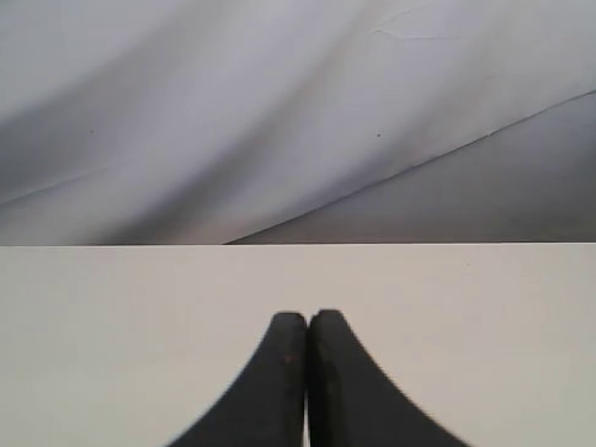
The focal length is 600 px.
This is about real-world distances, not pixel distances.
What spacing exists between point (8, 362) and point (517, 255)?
0.542 meters

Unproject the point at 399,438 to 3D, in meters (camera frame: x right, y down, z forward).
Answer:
(0.012, 0.025, 0.072)

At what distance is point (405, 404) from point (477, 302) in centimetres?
54.4

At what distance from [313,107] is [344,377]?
0.874 metres

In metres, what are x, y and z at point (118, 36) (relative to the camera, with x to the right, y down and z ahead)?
(-0.252, -0.263, 0.857)

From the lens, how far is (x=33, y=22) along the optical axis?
0.837 meters

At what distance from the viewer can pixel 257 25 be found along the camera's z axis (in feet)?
2.884

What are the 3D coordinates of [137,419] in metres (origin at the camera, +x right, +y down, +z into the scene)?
(-0.116, 0.142, 0.444)

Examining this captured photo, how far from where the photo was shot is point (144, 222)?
0.973 meters

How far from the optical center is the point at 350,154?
0.978m

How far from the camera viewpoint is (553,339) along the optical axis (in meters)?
0.535

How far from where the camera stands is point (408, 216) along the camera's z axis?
1.037 m

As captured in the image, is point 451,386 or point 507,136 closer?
point 451,386

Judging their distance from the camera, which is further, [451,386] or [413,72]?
[413,72]

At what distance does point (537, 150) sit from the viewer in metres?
1.019

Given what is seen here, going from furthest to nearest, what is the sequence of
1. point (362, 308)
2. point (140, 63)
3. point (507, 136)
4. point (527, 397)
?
point (507, 136) > point (140, 63) > point (362, 308) > point (527, 397)

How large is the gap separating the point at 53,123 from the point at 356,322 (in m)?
0.574

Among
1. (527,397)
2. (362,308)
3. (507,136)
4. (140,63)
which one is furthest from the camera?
(507,136)

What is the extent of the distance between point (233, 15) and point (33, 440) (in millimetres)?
637

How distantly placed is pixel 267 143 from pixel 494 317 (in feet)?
1.616

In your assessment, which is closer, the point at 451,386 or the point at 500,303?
the point at 451,386

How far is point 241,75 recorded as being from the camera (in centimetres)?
90.3

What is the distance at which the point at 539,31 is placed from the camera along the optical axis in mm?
939
